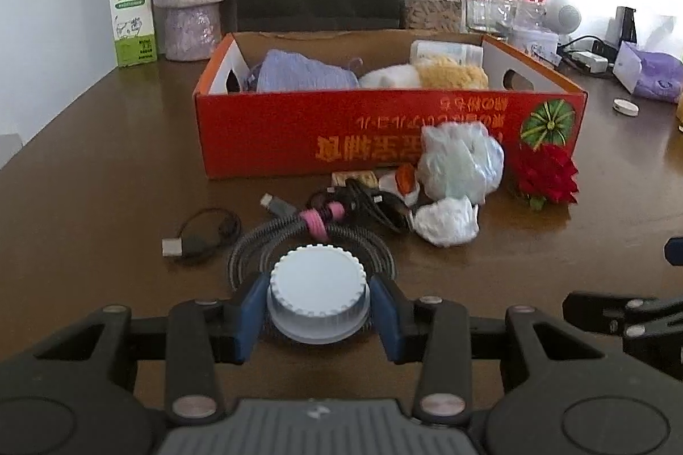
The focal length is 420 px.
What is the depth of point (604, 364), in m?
0.060
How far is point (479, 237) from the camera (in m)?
0.265
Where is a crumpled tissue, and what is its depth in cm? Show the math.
Pixel: (446, 222)
Edge pixels: (411, 223), (477, 221)
Apparent size = √((477 - 411)² + (223 - 221)²) = 66 px
Real size ≈ 4.2 cm
Distance from the camera = focal length · real size / apparent size = 420 · 4.2 / 66 = 26.7 cm
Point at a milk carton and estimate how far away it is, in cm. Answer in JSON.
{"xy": [129, 0], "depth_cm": 60.9}
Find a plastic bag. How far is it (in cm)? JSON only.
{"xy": [463, 162], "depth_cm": 26.4}
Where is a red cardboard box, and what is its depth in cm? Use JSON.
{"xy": [381, 134], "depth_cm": 31.6}
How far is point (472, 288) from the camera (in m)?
0.226
